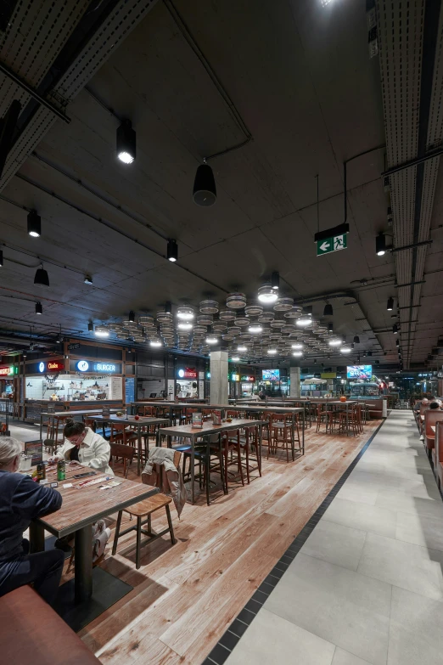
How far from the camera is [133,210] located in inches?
141

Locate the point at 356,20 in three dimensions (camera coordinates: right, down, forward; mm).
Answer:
(816, -1889, 1725)

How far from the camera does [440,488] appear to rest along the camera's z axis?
4.25 meters

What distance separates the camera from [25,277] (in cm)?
598

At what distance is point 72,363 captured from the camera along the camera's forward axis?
43.1 ft

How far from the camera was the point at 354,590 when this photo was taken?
2277mm

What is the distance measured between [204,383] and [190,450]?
61.4 feet

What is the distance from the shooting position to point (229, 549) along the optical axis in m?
2.86

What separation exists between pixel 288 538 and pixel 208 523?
95 centimetres

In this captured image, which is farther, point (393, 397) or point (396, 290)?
point (393, 397)

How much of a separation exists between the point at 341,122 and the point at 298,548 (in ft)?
13.0

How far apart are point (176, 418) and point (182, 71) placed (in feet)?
32.4

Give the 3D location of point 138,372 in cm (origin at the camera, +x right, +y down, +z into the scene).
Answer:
(-509, 245, 1750)

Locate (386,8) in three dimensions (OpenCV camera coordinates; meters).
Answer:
(0.90, -1.76, 1.54)

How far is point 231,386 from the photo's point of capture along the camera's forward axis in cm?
2706

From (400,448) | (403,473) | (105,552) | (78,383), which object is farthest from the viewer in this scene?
(78,383)

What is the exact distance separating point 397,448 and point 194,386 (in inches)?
590

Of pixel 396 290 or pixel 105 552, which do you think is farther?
pixel 396 290

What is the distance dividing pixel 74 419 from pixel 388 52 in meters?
8.95

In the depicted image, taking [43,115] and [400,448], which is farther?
[400,448]

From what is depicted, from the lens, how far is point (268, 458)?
6.79 meters

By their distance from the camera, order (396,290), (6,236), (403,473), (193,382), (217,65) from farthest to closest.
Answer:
(193,382) → (396,290) → (403,473) → (6,236) → (217,65)

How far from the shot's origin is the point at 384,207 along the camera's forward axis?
355 cm
